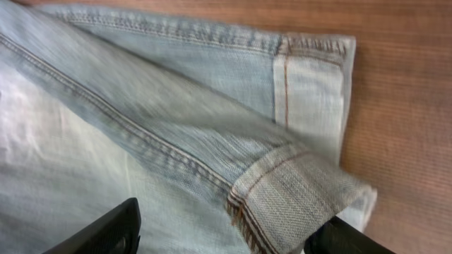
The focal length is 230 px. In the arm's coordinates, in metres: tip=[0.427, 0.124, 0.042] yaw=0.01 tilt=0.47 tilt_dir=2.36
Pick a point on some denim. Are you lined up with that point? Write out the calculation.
Denim: pixel (174, 111)
Spot straight below the gripper: (252, 174)
Offset right in the picture ≈ -0.055 m
Offset up in the picture ≈ 0.038 m
Picture right, in the arm's axes = (cos(yaw), sin(yaw)) = (cos(0.01), sin(0.01)) = (1.000, 0.010)
Picture up, in the arm's axes = (-sin(yaw), cos(yaw)) = (-0.010, 1.000)
Move = offset right × picture right + offset up × picture up = -0.055 × (1.000, 0.010) + 0.038 × (-0.010, 1.000) = (-0.055, 0.037) m
New position = tip + move = (0.427, 0.124) + (-0.055, 0.037) = (0.372, 0.161) m
Distance to move = √((-0.055)² + 0.037²) = 0.066 m
Lined up (within 0.02 m)? 0.066 ≥ 0.02, so no
